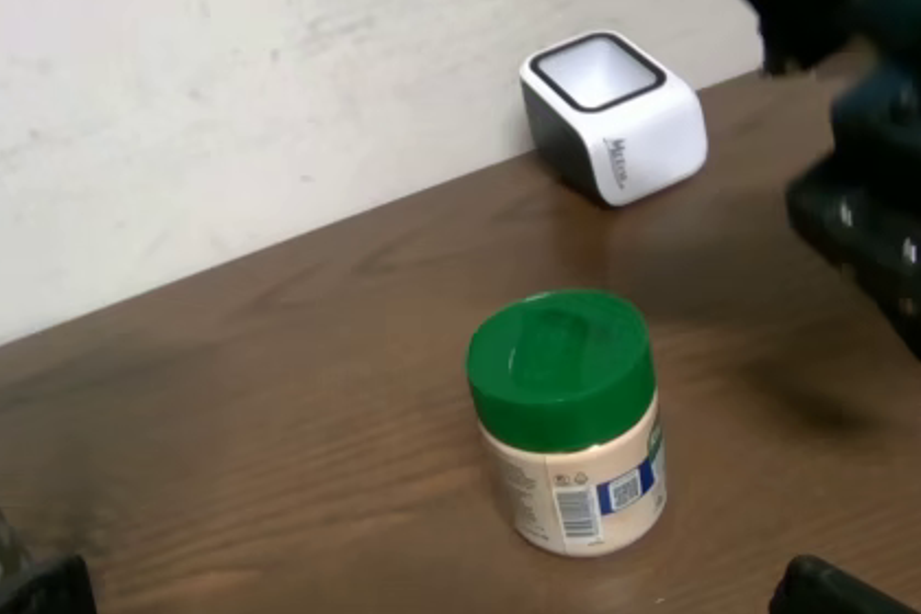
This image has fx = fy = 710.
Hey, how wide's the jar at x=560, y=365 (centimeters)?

6.1 centimeters

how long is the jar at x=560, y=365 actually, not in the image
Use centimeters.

10.1 centimeters

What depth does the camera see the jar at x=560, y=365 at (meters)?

0.247 meters

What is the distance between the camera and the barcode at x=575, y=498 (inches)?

10.1 inches

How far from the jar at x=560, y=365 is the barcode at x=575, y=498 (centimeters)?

5.0 centimeters

